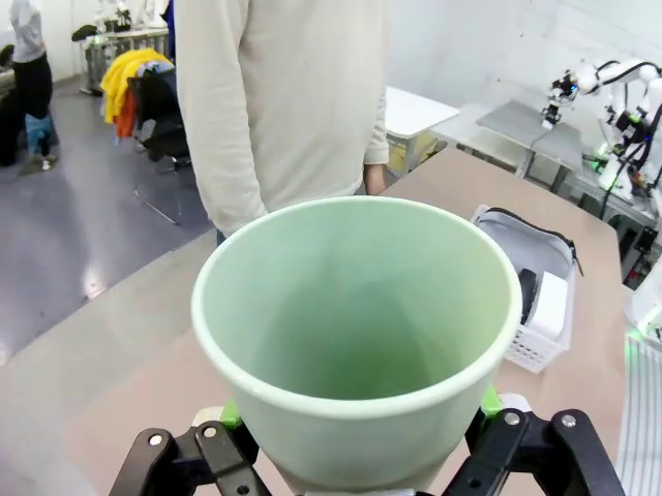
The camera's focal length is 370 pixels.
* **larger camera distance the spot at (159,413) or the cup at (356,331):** spot at (159,413)
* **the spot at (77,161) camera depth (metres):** 2.573
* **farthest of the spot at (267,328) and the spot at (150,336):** spot at (150,336)
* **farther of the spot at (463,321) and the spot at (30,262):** spot at (30,262)
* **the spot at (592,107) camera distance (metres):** 2.665
